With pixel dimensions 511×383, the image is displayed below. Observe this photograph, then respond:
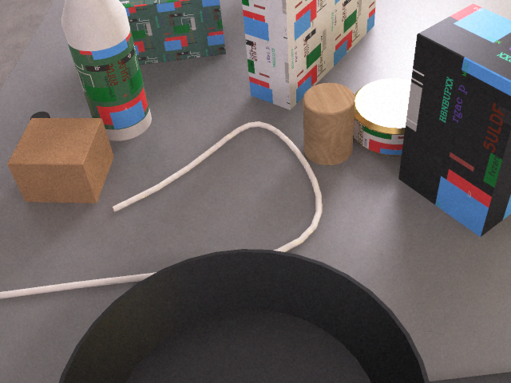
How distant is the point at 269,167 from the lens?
23.93 inches

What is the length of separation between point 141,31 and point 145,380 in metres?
0.412

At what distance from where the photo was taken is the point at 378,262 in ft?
1.703

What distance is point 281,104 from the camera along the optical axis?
26.31 inches

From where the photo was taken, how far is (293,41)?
0.615 m

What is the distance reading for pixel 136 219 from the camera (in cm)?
57.2

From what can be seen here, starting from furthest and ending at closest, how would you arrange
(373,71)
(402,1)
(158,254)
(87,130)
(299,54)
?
(402,1) > (373,71) > (299,54) > (87,130) > (158,254)

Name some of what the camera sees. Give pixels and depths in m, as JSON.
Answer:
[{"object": "cylinder", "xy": [328, 123], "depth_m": 0.565}]

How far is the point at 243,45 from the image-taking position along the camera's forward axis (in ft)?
2.493

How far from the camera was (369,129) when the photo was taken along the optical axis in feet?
1.941

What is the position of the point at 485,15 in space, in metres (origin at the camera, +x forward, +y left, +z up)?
(0.484, -0.176, 0.135)

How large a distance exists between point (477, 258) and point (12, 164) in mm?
407

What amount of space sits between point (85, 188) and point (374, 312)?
287 millimetres

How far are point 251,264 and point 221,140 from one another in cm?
18.7

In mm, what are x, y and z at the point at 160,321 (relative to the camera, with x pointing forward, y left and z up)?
(475, 72, -98)

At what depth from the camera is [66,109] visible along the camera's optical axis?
2.279ft

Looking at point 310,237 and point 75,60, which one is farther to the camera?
point 75,60

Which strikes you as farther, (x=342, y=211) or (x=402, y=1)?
(x=402, y=1)
